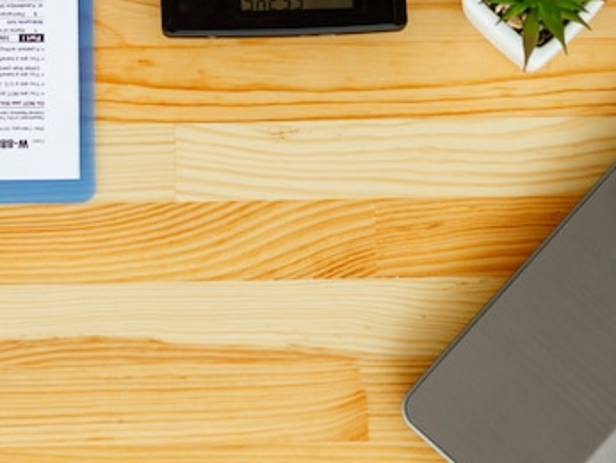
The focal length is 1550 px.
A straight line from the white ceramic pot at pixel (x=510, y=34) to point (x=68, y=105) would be 0.208 metres long.
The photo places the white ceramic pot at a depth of 0.720 metres.
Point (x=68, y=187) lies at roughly 0.729 metres from the camera.
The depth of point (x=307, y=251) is 0.728 metres.
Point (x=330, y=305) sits 0.726 metres from the camera.
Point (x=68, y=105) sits 0.731 metres from the camera.
